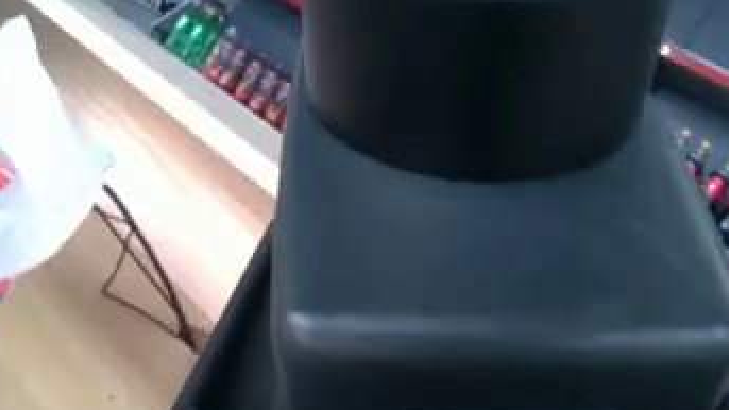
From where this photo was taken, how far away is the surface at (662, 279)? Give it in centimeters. approx. 5.7 cm
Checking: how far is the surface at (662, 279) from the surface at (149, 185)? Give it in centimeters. approx. 58.7 cm
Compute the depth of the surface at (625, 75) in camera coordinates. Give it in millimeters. approx. 62 mm
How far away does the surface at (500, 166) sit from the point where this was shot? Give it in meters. approx. 0.063 m
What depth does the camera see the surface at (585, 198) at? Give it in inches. approx. 2.5 in
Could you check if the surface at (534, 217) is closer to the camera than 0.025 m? no
